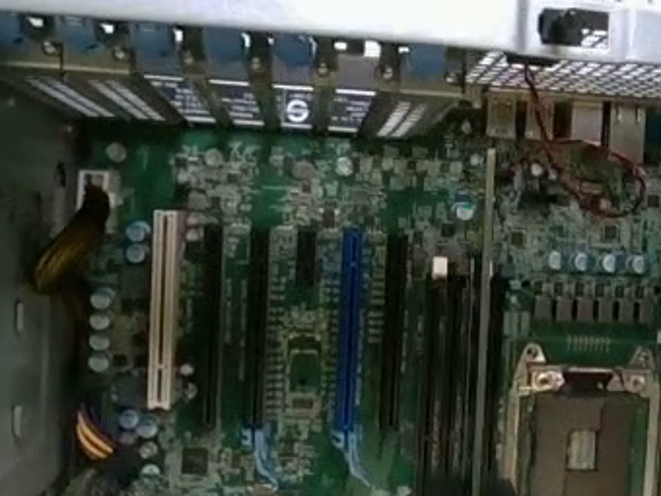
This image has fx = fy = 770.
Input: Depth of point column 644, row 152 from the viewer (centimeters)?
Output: 35.7 centimeters.
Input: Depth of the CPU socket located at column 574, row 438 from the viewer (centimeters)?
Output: 35.7 centimeters.
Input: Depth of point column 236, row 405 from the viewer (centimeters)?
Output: 35.1 centimeters.
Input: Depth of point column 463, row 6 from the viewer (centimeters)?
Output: 20.3 centimeters.
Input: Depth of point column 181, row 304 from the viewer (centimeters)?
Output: 34.7 centimeters.
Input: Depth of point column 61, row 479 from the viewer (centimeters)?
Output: 34.7 centimeters.
